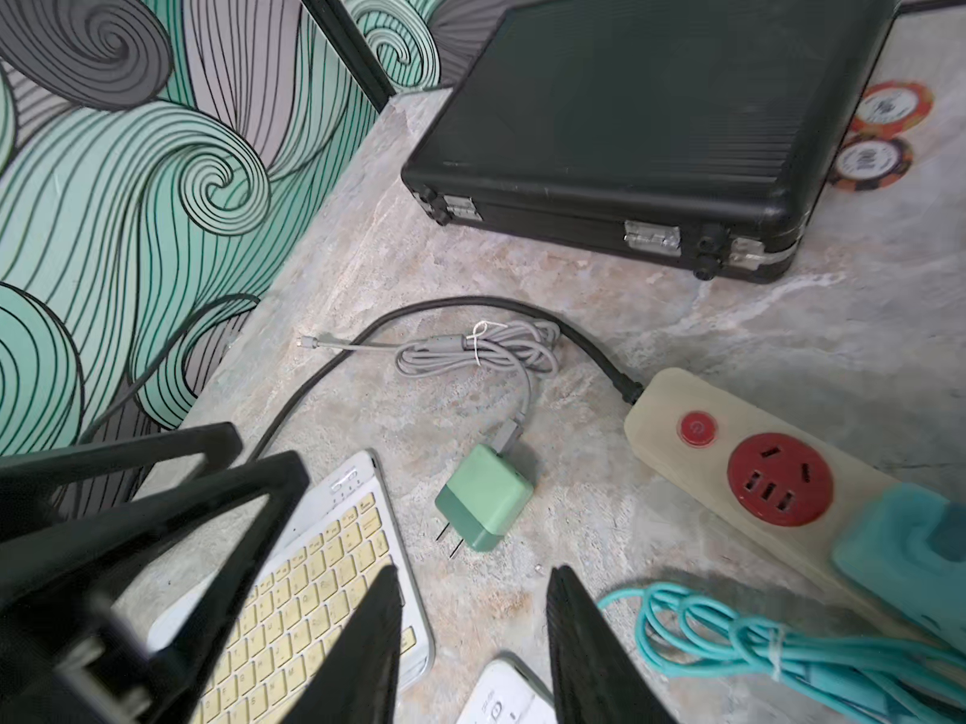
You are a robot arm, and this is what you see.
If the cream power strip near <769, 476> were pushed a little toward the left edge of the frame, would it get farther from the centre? no
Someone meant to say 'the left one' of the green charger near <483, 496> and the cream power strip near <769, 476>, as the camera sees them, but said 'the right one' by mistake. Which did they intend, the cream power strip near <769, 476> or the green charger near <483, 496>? the green charger
